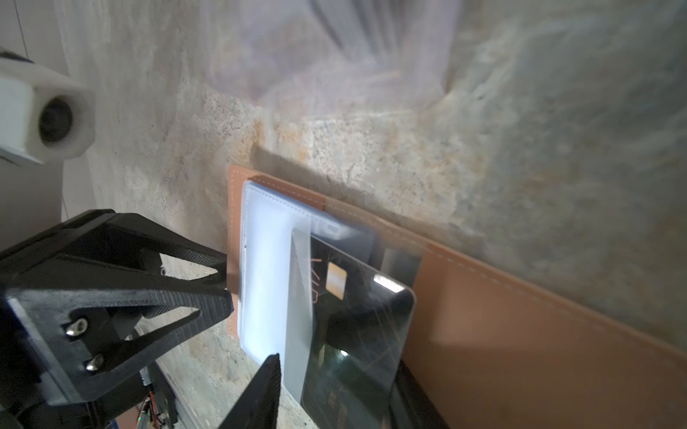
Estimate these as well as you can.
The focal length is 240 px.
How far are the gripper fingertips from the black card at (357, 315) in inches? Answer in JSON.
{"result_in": 1.1}
